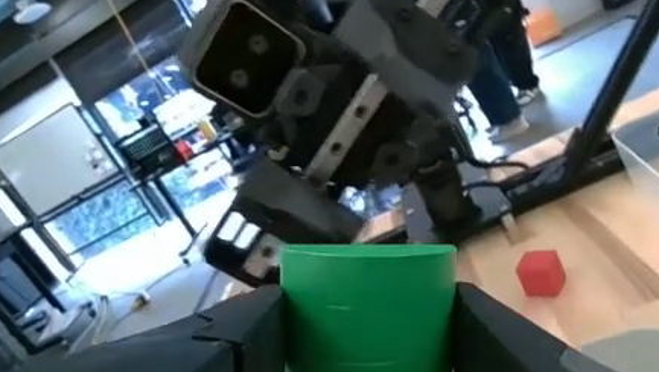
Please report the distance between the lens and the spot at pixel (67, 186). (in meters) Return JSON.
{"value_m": 4.60}
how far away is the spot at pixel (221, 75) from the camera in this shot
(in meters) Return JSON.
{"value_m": 0.23}
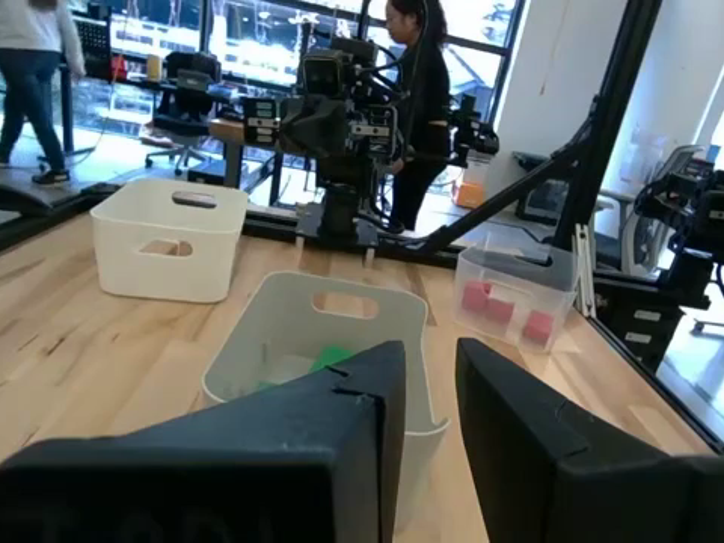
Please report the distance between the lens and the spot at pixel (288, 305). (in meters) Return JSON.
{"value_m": 0.43}
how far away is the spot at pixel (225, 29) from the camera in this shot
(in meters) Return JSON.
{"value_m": 3.73}
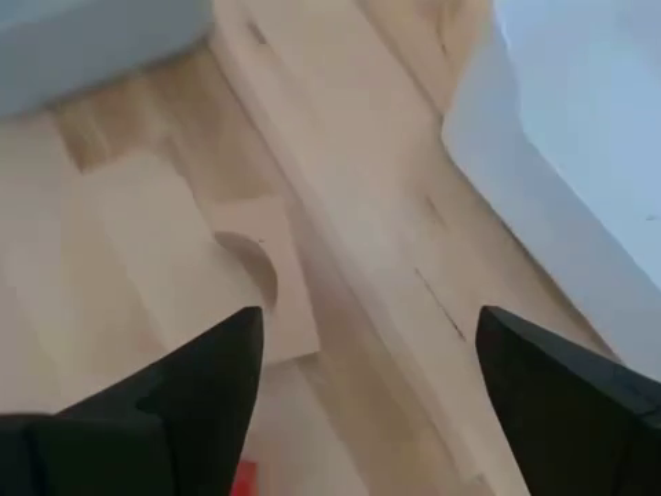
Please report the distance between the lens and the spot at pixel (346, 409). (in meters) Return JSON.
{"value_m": 0.18}
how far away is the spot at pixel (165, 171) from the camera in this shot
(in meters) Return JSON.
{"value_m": 0.20}
